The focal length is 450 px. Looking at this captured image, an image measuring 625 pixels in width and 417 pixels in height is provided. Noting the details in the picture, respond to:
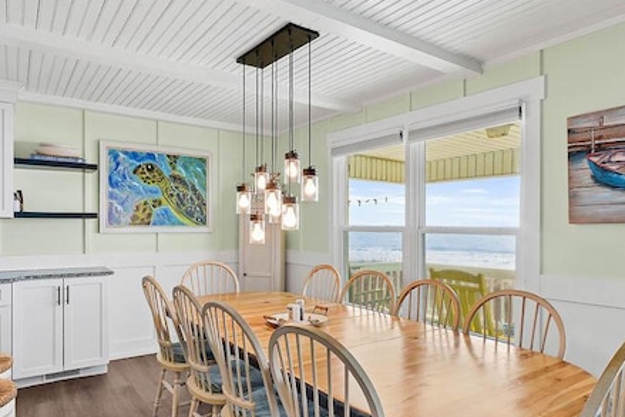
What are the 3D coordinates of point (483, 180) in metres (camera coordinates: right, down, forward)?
(1.25, -0.20, 3.33)

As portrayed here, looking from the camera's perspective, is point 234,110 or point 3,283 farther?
point 234,110

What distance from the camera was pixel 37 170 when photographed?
4.15 m

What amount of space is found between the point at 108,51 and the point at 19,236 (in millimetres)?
2101

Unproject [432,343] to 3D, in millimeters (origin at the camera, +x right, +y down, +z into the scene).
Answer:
(584, 664, 2160)

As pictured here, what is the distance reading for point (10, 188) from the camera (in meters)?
3.73

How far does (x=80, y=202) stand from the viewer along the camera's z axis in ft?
14.3

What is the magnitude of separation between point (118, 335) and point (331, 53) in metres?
3.40

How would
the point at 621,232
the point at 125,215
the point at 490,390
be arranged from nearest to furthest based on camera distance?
the point at 490,390 < the point at 621,232 < the point at 125,215

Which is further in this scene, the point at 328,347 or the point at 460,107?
the point at 460,107

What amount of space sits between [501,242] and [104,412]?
308 cm

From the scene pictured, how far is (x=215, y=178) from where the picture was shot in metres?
5.22

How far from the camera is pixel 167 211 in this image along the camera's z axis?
4.86 meters

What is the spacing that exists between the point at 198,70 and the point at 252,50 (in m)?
0.56

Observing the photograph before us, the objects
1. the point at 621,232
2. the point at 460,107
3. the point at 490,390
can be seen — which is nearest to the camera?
the point at 490,390

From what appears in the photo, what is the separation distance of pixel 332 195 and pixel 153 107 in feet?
6.56

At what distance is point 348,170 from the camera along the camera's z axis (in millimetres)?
4617

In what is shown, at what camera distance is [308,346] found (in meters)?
2.01

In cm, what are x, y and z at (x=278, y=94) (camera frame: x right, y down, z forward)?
(-30, -98, 397)

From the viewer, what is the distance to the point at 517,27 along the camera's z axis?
8.99 feet

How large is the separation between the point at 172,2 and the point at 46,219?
2703 millimetres

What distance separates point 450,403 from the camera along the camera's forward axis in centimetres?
144

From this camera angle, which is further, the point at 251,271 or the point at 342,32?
the point at 251,271
